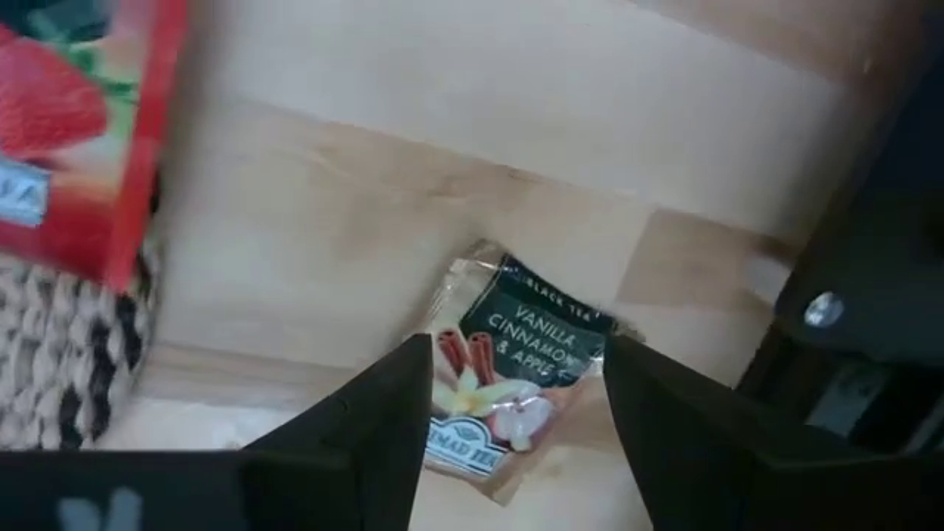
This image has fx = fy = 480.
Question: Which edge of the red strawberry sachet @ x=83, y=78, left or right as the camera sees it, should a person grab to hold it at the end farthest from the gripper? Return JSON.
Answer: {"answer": "left"}

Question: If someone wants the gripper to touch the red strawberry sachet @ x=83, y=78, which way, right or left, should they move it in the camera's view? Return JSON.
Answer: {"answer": "left"}

